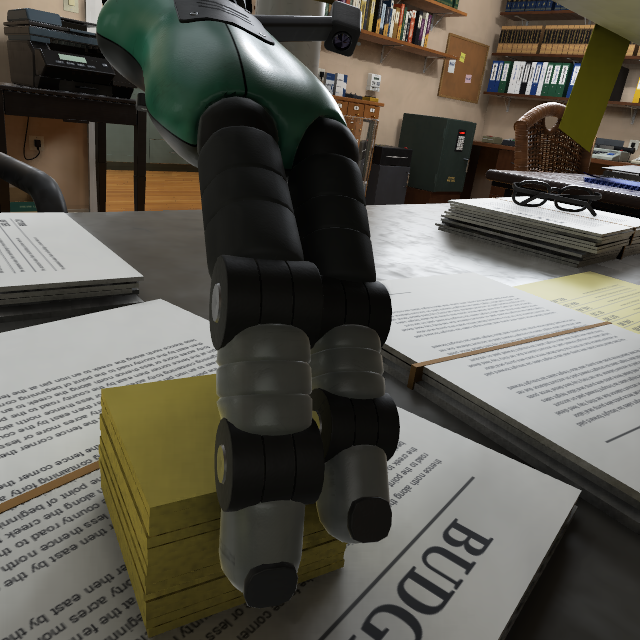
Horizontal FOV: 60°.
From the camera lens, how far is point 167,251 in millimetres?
525

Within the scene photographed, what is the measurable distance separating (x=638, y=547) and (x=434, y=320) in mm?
202

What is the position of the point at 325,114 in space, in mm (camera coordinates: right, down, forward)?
(2, -64, 173)

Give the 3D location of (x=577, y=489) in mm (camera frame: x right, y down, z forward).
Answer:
(104, 68, 223)

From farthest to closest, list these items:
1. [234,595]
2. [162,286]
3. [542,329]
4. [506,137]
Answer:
[506,137]
[162,286]
[542,329]
[234,595]

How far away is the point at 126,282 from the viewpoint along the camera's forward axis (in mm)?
379

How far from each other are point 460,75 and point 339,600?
19.734 feet

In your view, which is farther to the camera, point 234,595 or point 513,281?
point 513,281

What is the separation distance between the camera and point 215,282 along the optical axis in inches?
5.13

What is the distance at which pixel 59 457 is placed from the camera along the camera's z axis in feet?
0.662

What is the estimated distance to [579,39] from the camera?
4.966m

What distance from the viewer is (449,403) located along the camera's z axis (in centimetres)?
29.6

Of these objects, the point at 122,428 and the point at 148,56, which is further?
the point at 148,56

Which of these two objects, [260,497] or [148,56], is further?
[148,56]

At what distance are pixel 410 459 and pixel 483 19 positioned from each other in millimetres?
6202

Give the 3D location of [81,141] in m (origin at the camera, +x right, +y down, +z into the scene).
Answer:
(-1.412, -1.057, 3.284)

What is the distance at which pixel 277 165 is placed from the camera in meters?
0.148

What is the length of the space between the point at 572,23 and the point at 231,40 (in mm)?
6210

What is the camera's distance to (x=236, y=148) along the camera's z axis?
0.145 metres

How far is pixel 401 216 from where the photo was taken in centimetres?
89.3

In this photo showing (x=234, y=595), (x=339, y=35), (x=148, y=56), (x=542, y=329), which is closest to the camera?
(x=234, y=595)

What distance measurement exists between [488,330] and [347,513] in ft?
0.912

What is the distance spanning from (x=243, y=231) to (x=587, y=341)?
0.333 metres
